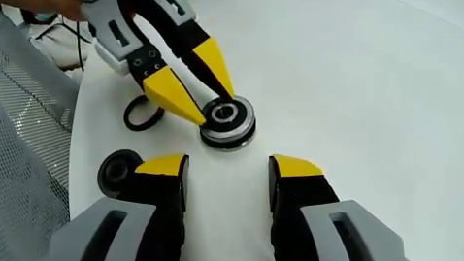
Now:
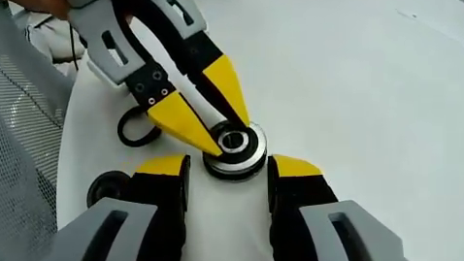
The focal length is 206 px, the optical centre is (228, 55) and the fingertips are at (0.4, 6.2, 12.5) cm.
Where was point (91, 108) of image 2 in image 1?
[100, 98]
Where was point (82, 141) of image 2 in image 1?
[93, 126]
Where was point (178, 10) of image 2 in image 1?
[172, 4]
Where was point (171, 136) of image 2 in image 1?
[168, 112]
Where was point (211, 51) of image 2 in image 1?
[200, 35]
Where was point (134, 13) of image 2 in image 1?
[137, 10]
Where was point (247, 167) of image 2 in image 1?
[237, 134]
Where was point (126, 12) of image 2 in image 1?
[130, 10]
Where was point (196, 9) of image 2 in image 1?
[187, 2]
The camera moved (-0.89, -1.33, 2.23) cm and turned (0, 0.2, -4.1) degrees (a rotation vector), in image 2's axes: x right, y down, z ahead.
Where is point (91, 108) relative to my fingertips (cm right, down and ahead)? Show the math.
Same point in image 1: (100, 98)
Lens distortion: too large to triangulate
Depth ~ 18.9 cm
Right of the camera ~ -15.3 cm
Down from the camera ~ 6.0 cm
Offset = (right, down, depth) - fingertips = (-15.3, 6.0, 18.9) - (0.4, 6.2, 12.5) = (-15.7, -0.2, 6.4) cm
Between the fingers? no
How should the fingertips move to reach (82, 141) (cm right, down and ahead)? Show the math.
Same point in image 1: (93, 126)
Lens distortion: too large to triangulate
Depth ~ 14.9 cm
Right of the camera ~ -14.0 cm
Down from the camera ~ 8.3 cm
Offset = (right, down, depth) - fingertips = (-14.0, 8.3, 14.9) - (0.4, 6.2, 12.5) = (-14.4, 2.1, 2.4) cm
Between the fingers? no
